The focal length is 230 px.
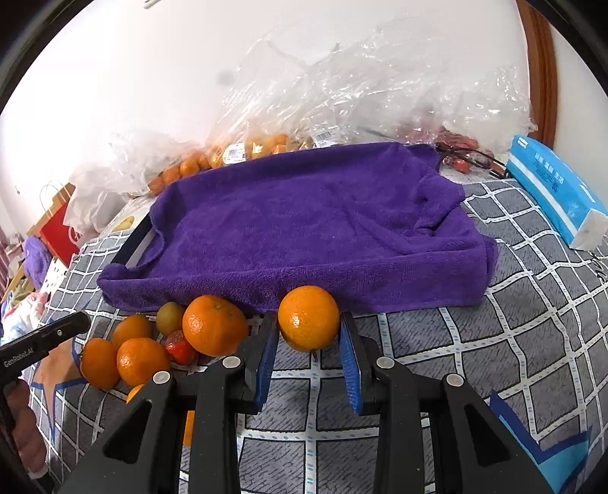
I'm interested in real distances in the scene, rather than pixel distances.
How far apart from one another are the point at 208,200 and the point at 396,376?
308 mm

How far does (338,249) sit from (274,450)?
147mm

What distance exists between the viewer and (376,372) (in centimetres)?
7.1

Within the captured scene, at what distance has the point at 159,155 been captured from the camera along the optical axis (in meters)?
0.33

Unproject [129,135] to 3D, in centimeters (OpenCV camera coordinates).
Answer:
(-30.5, -21.1, 26.9)

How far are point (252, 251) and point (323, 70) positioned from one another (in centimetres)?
32.3

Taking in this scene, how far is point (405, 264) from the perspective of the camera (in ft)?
0.40

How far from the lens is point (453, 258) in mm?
117

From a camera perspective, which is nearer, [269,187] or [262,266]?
[262,266]

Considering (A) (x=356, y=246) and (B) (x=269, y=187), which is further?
(B) (x=269, y=187)

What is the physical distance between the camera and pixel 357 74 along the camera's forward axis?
9.37 inches

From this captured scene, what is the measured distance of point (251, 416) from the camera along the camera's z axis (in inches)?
4.17

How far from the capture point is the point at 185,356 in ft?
0.42

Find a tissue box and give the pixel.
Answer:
(555, 190)

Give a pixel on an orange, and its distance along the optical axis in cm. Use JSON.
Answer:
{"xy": [309, 317], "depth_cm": 10.4}

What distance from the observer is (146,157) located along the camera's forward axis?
31.3cm

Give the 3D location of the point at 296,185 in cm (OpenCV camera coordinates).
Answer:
(-1.5, -8.8, 27.1)

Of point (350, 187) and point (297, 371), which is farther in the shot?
point (350, 187)

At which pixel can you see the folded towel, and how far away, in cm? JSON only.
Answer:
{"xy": [315, 224], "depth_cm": 20.8}

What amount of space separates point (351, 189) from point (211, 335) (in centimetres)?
19.9

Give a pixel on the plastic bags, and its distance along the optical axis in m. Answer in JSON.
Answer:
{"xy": [342, 95], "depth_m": 0.270}
